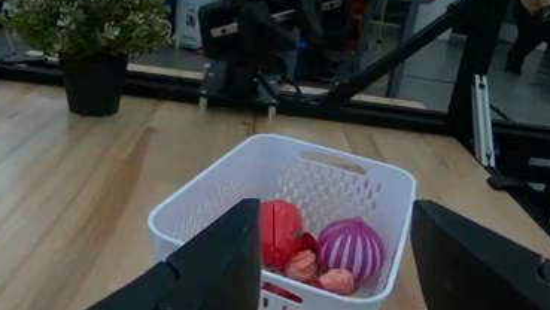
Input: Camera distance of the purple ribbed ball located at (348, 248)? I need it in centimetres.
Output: 38.7
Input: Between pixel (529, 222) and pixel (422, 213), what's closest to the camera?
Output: pixel (422, 213)
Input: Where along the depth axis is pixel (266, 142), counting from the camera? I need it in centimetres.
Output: 44.8
